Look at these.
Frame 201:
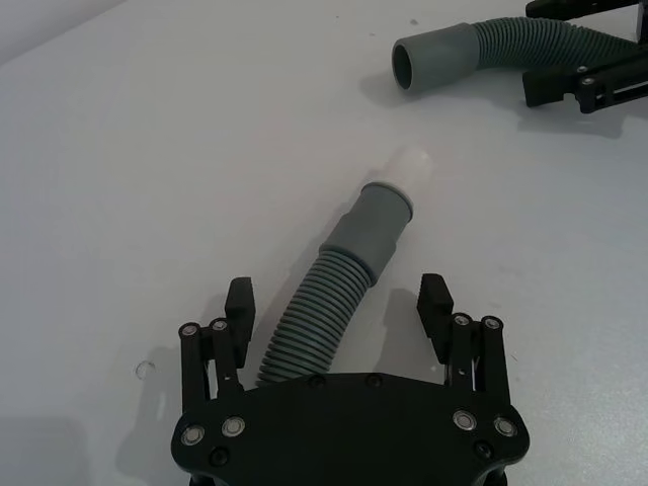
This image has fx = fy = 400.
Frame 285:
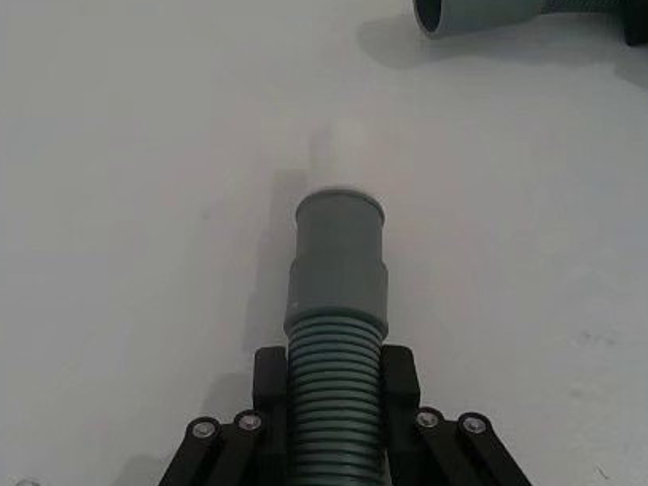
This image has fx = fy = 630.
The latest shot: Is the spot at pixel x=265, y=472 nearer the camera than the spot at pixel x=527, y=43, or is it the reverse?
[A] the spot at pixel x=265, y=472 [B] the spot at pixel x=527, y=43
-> A
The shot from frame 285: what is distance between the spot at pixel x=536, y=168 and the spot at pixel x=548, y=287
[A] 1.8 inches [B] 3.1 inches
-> A
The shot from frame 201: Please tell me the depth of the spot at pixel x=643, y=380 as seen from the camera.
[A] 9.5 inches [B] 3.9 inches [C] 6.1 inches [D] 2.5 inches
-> C
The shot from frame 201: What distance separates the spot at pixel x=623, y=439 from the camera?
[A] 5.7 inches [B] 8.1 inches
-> A
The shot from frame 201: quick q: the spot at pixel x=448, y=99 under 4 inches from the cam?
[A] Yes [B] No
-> B
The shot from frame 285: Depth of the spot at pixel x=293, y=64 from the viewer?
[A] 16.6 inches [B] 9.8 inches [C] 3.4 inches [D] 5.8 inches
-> B
